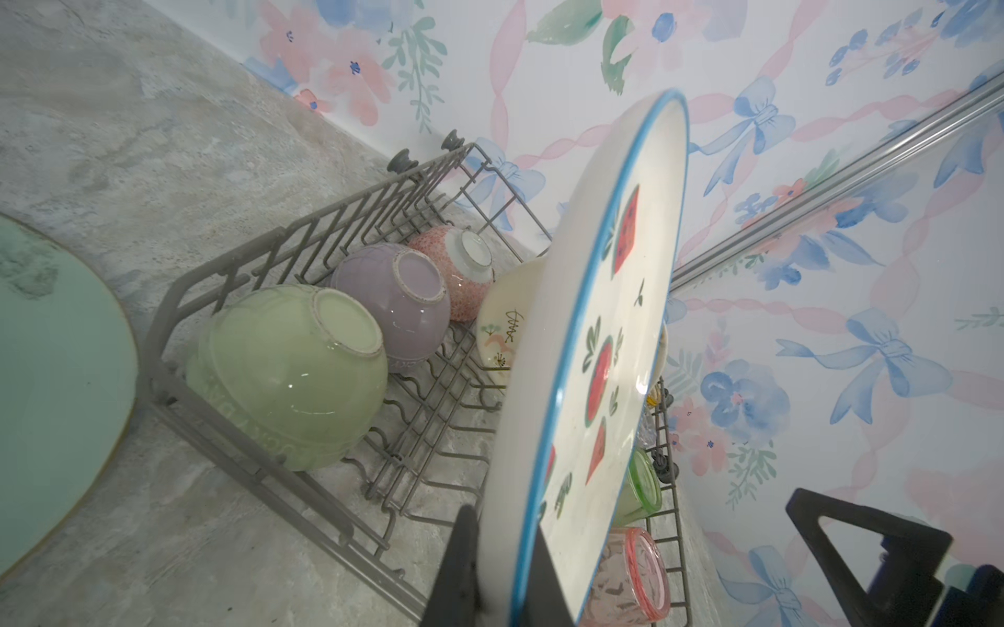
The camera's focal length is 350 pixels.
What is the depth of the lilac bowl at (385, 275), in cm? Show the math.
Actual size ≈ 10.1 cm
Opposite edges: (364, 248), (434, 351)
Apparent size = sqrt((434 - 364)^2 + (351 - 248)^2) = 125 px
Distance from the camera = focal length * actual size / apparent size = 350 * 10.1 / 125 = 28.3 cm
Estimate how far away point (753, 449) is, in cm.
65.8
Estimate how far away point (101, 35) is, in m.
0.28
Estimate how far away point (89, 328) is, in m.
0.19
